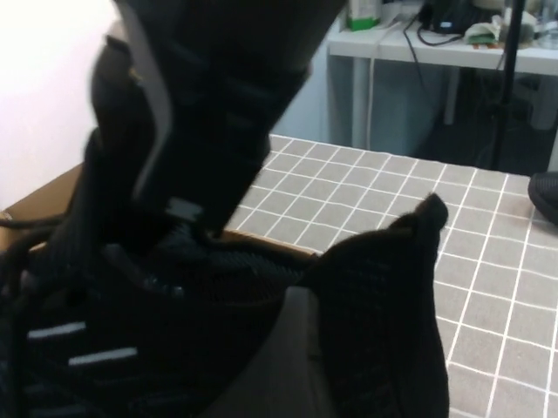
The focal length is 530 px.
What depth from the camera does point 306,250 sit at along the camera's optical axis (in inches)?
23.61

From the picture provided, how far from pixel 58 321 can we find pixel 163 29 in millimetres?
98

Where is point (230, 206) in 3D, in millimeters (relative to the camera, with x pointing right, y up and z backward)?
(-10, 3, -116)

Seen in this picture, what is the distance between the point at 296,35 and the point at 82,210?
8.7 cm

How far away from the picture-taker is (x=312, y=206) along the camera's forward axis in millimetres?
669

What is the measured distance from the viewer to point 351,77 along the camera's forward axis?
1.346 meters

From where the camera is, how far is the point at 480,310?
504mm

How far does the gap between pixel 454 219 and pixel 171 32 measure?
55.1 centimetres

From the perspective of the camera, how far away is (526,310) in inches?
19.66

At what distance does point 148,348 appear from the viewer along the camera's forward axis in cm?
16.1

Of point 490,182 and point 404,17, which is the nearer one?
point 490,182

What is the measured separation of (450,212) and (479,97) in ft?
6.566

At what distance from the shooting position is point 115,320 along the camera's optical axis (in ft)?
0.532

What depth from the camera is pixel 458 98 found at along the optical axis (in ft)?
7.819

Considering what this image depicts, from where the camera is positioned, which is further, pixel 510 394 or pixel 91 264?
pixel 510 394

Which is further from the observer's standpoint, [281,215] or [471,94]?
[471,94]

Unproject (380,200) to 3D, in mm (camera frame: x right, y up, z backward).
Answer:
(132, 25, -666)

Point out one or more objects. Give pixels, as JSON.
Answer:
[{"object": "shoe", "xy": [261, 322]}]
